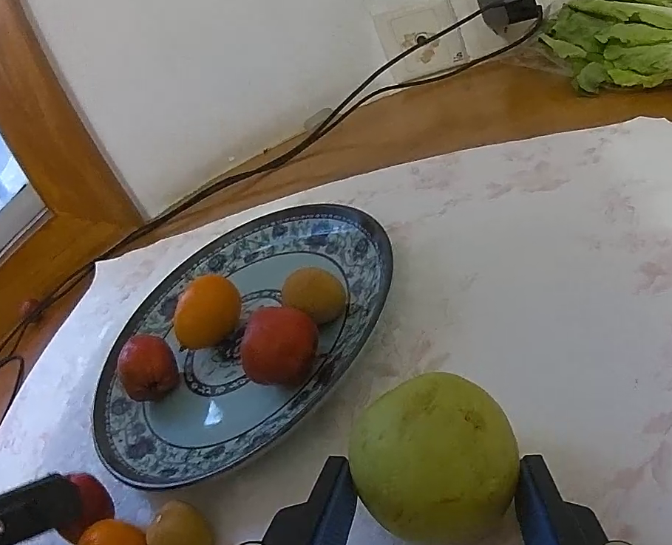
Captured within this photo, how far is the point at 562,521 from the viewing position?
0.074m

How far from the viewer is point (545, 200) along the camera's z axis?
212 mm

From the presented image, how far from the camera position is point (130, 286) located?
1.226 ft

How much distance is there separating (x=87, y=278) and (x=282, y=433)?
45.1 centimetres

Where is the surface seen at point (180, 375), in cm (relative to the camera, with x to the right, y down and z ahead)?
(-8.3, 4.9, 22.4)

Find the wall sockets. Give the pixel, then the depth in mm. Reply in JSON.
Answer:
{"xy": [422, 29], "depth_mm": 460}

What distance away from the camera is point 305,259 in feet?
0.820

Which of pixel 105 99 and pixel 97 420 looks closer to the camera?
pixel 97 420

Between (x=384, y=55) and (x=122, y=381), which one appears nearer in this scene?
(x=122, y=381)

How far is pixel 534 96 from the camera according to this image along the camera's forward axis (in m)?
0.348

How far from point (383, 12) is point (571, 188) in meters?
0.353

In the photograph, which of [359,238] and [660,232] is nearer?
[660,232]

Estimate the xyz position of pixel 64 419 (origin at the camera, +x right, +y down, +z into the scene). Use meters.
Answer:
(-0.192, 0.088, 0.263)

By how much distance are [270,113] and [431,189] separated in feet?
0.975

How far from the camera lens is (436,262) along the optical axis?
21.0 centimetres

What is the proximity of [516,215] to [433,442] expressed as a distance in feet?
0.495

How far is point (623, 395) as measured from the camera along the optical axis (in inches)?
4.55

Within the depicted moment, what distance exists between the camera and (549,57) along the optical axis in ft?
1.129
